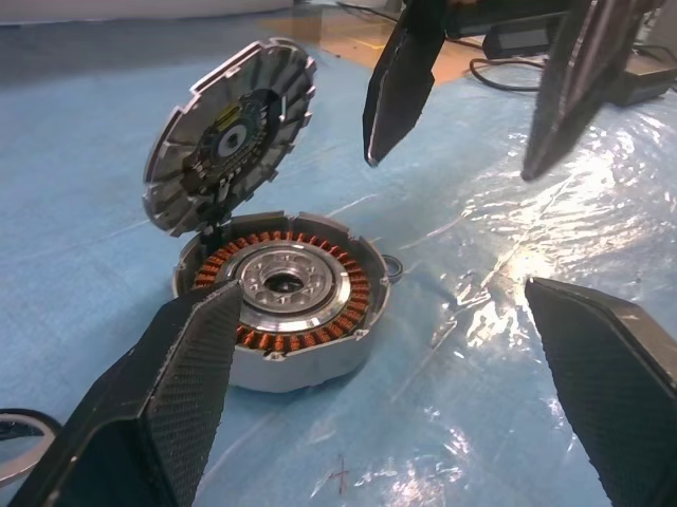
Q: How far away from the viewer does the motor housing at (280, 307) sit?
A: 17.0 cm
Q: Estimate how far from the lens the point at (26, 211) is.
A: 24.5 cm
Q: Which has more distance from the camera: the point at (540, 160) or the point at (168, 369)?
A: The point at (540, 160)
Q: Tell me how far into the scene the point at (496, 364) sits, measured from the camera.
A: 19.7 cm
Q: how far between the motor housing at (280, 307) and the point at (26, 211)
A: 18.6 cm
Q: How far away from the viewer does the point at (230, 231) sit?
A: 20.2 cm
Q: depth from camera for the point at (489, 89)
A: 58.6 cm
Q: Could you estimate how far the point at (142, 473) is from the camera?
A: 6.2 cm
